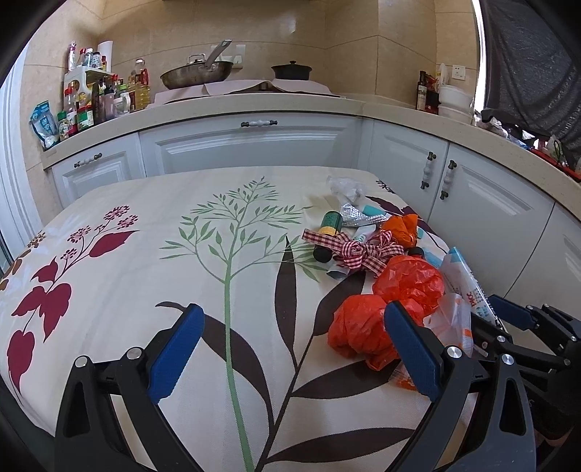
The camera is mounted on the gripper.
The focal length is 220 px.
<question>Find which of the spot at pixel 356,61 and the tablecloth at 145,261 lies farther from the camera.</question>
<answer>spot at pixel 356,61</answer>
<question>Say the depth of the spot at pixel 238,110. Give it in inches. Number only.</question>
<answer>22.8</answer>
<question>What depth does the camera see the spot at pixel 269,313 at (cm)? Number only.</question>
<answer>16.6</answer>
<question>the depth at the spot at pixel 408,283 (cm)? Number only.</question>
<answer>13.5</answer>
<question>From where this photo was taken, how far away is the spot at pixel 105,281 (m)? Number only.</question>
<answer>0.173</answer>
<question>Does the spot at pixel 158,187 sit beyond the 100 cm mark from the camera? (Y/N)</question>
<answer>N</answer>
